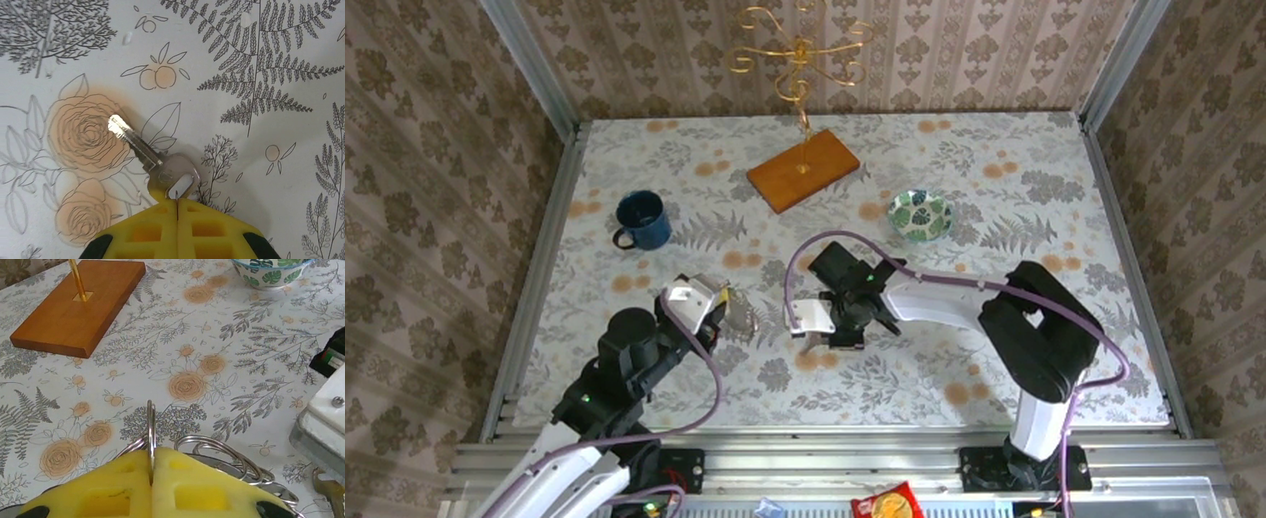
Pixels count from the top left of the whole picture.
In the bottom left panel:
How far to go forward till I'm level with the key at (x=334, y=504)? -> I'd say 3.9 in.
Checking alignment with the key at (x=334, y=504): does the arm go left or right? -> right
